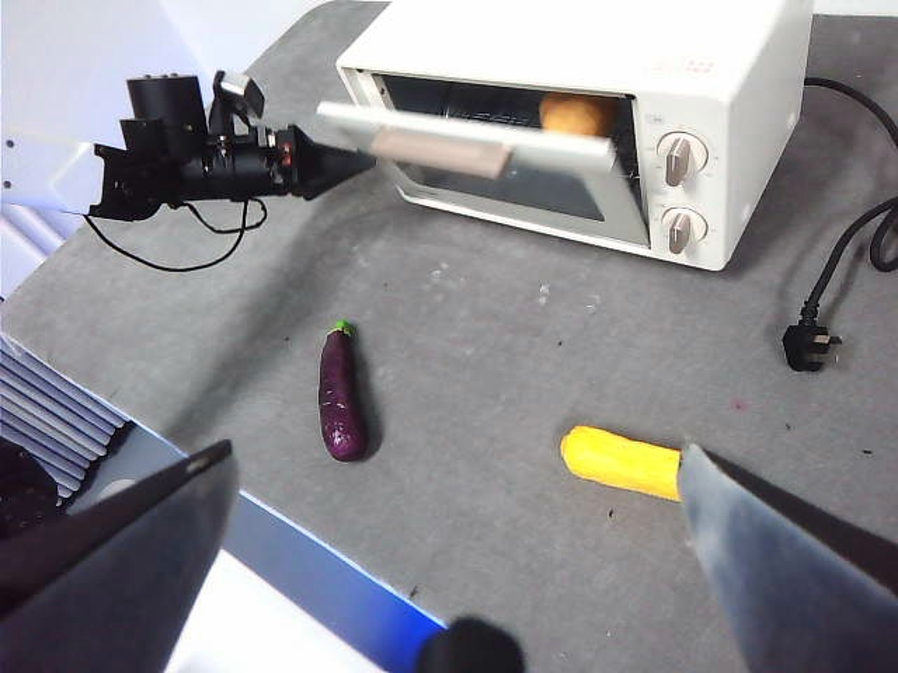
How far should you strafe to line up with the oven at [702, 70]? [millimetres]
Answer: 162 to the right
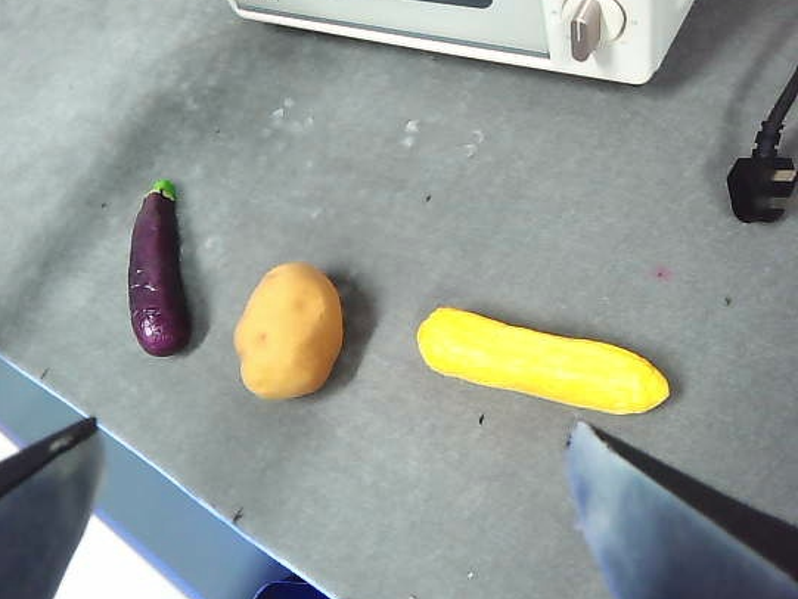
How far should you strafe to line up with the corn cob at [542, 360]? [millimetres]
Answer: 108 to the right
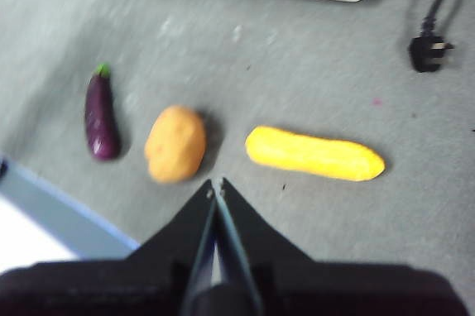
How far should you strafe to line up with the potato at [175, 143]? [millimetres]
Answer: 43 to the left
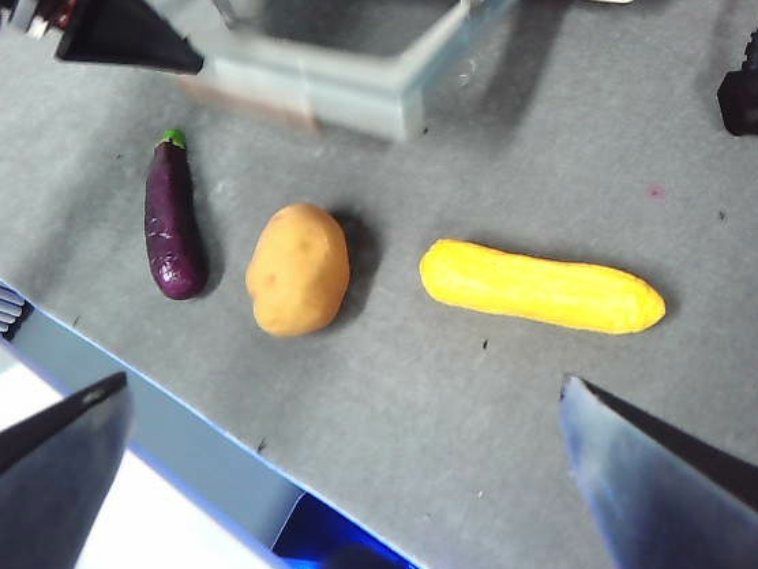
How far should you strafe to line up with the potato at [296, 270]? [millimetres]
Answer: 32 to the left
